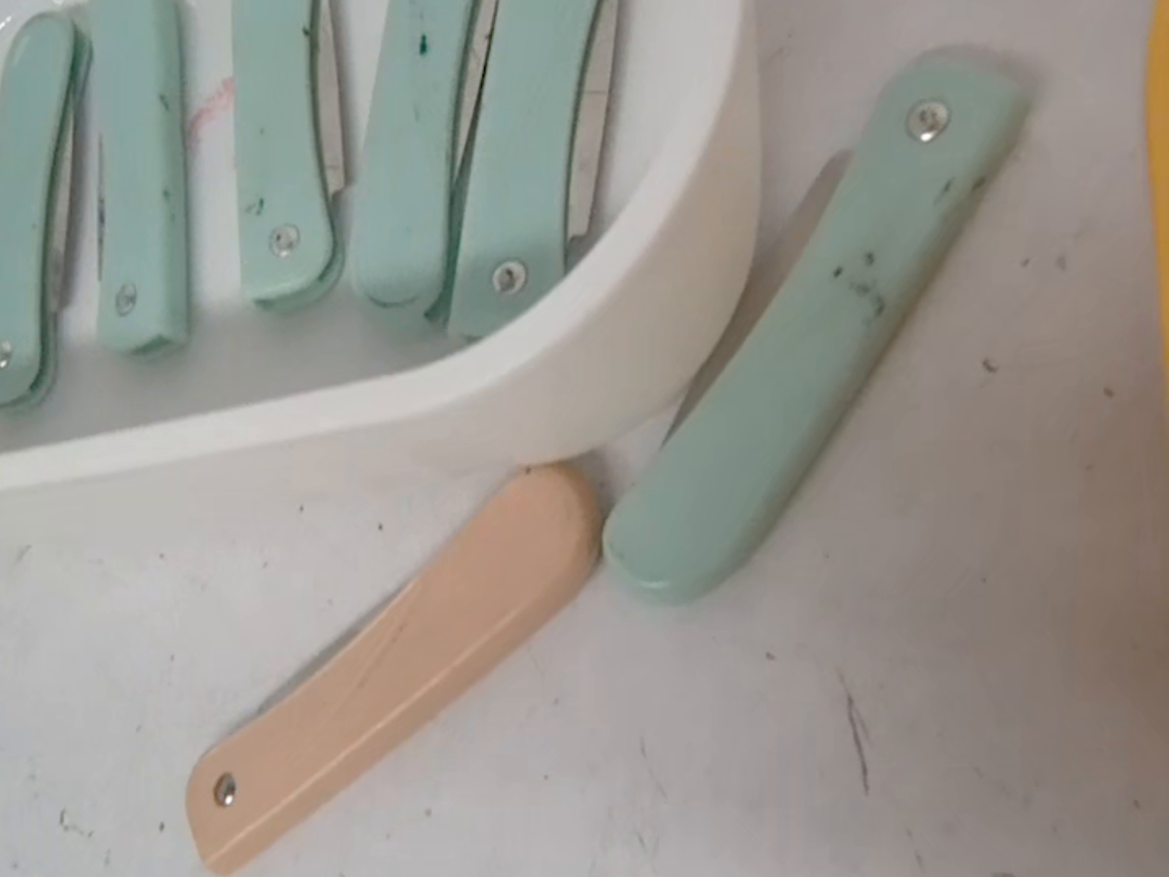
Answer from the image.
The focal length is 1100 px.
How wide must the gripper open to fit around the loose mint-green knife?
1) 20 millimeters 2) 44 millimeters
1
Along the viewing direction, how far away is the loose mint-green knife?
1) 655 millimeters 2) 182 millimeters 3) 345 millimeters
2
